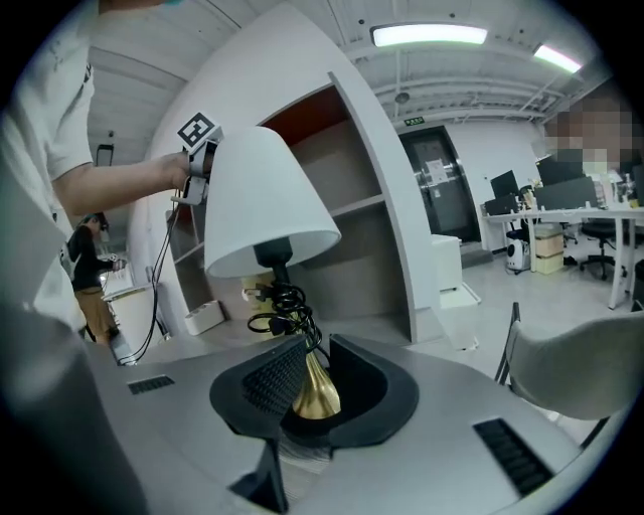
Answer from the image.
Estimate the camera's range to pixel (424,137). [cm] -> 284.9 centimeters
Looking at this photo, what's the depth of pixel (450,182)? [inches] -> 112.2 inches
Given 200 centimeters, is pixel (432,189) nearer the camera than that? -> No
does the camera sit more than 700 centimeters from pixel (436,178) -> No
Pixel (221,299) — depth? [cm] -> 83.0 centimeters
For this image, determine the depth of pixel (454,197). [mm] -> 2873 millimeters
